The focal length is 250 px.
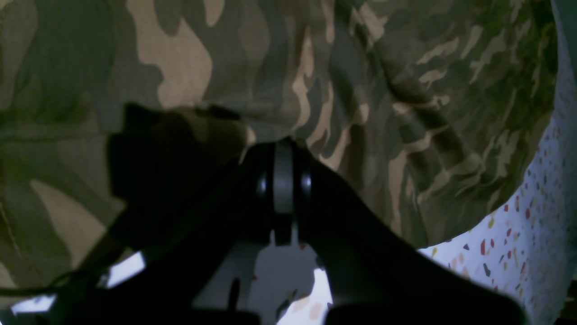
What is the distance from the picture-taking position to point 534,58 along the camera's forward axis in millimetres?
262

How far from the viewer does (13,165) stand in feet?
0.25

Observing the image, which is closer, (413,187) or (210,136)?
(210,136)

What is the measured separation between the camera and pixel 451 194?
0.662 feet

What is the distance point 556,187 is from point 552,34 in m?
0.22

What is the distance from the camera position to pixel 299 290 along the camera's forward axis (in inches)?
5.35

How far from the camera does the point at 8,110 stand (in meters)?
0.07

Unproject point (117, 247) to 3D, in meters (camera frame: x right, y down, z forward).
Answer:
(-0.062, 0.030, 0.089)

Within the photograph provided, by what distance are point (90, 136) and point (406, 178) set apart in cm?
17.7

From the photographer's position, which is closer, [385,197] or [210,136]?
[210,136]

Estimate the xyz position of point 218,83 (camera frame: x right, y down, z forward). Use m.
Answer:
(-0.029, -0.032, 0.100)

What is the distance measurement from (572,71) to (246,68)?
1.670ft

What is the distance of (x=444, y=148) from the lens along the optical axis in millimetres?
190

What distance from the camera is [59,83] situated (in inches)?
3.08

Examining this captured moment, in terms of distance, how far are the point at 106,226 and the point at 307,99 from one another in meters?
0.10

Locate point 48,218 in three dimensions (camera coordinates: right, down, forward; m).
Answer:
(-0.081, 0.019, 0.082)

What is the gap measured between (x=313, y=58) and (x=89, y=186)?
10.9cm

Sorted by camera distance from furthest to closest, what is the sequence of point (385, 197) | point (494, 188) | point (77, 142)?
point (494, 188), point (385, 197), point (77, 142)

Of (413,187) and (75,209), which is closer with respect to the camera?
(75,209)

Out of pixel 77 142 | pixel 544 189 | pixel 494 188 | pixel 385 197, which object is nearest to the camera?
pixel 77 142

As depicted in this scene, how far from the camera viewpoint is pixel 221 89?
9.9cm

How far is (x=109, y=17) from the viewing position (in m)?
0.08

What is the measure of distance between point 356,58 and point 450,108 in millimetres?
101
